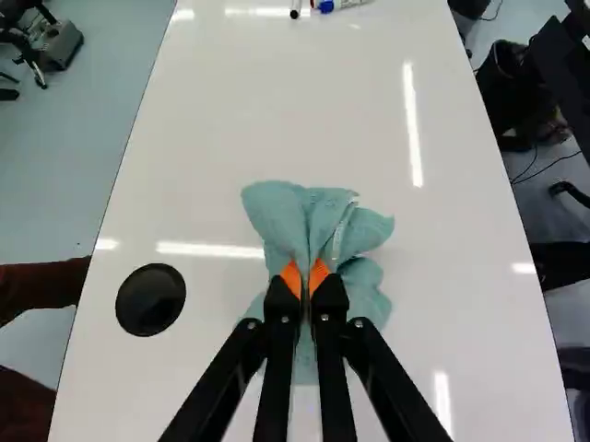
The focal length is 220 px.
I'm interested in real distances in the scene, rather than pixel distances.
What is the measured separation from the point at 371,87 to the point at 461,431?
0.50m

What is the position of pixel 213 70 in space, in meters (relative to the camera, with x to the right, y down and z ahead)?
(-0.167, -0.293, 0.400)

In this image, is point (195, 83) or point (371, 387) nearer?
point (371, 387)

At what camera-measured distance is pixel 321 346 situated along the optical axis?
110 mm

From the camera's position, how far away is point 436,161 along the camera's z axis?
13.30 inches

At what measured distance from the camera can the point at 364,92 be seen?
0.38 meters

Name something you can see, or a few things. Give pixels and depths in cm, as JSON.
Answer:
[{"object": "round black grommet", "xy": [152, 298], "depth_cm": 27.4}, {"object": "towel", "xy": [287, 216], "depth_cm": 20.0}]

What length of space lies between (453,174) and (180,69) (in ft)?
1.67

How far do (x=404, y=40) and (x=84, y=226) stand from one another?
1584 mm

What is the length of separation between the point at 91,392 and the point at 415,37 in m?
0.76

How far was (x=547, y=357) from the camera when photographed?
0.25 meters

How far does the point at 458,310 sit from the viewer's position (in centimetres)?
26.6

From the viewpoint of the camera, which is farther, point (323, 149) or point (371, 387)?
point (323, 149)

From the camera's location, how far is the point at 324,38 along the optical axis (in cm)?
42.6

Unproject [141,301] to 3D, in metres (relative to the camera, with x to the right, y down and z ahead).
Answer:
(-0.204, 0.091, 0.273)

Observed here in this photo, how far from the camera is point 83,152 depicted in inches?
50.78

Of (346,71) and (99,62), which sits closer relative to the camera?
(346,71)

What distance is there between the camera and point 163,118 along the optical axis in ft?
1.20
